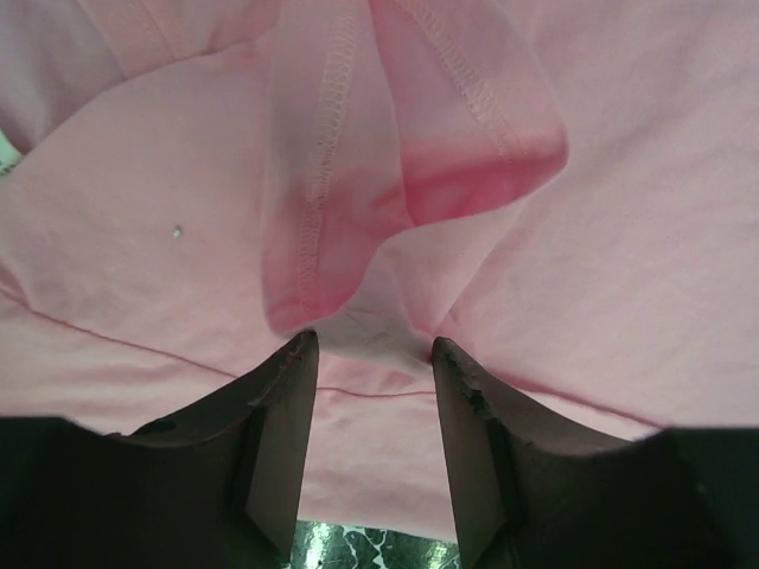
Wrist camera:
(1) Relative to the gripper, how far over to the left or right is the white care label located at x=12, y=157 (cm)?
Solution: 12.0 cm left.
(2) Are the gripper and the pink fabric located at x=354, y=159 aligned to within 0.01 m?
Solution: Nope.
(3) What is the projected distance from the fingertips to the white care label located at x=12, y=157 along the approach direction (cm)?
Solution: 4.8 cm.
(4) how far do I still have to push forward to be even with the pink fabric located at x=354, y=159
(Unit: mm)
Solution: 57 mm.
